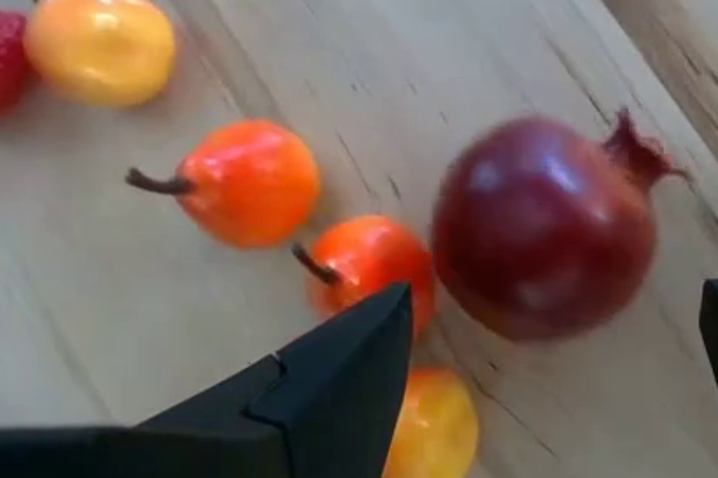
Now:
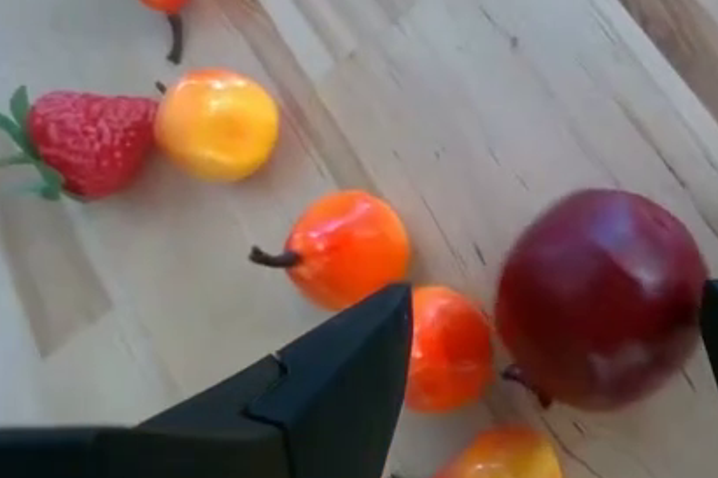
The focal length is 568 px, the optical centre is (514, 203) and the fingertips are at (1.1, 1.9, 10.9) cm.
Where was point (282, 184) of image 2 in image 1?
[181, 112]
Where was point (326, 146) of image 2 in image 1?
[231, 73]
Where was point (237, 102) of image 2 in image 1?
[124, 18]
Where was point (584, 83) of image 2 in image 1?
[509, 12]
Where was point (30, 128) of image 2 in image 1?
out of view
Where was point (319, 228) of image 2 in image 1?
[217, 156]
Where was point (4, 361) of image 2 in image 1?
out of view
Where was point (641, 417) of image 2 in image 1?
[558, 354]
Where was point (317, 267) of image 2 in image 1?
[214, 197]
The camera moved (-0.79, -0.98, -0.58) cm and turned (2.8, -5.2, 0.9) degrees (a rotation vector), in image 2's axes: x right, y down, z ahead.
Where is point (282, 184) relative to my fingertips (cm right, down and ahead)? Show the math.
Match in image 1: (181, 112)
Lens distortion: small
With the camera's turn undone = (181, 112) rotated by (-2.8, 5.2, -0.9) degrees = (248, 148)
Shift in y = 148 - 184 = -36 px
Pixels from centre = 148 - 203 = -55 px
Depth = (focal length * move down - pixels from centre * move ahead) / shift = (568 * (-0.98) - (-55) * (-0.58)) / (-36) = (-556.64 - 31.9) / (-36) = -588.54 / (-36) = 16.3 cm
Right of the camera = (x - centre x) * depth / focal length = (282 - 514) * 16.3 / 568 = -6.7 cm
Down from the camera = (y - centre y) * depth / focal length = (184 - 203) * 16.3 / 568 = -0.5 cm
From the fingertips = (right, down, depth) - fingertips = (-6.7, -0.5, 16.3) - (1.1, 1.9, 10.9) = (-7.8, -2.4, 5.4) cm
Is that point where the fingertips would close? no
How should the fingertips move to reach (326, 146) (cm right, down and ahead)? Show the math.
Match in image 1: (231, 73)
Lens distortion: small
With the camera's turn undone = (231, 73) rotated by (-2.8, 5.2, -0.9) degrees = (293, 110)
Shift in y = 110 - 146 = -36 px
Pixels from centre = 110 - 203 = -93 px
Depth = (focal length * move down - pixels from centre * move ahead) / shift = (568 * (-0.98) - (-93) * (-0.58)) / (-36) = (-556.64 - 53.94) / (-36) = -610.58 / (-36) = 17.0 cm
Right of the camera = (x - centre x) * depth / focal length = (326 - 514) * 17.0 / 568 = -5.6 cm
Down from the camera = (y - centre y) * depth / focal length = (146 - 203) * 17.0 / 568 = -1.7 cm
From the fingertips = (right, down, depth) - fingertips = (-5.6, -1.7, 17.0) - (1.1, 1.9, 10.9) = (-6.7, -3.6, 6.1) cm
Is that point where the fingertips would close? no
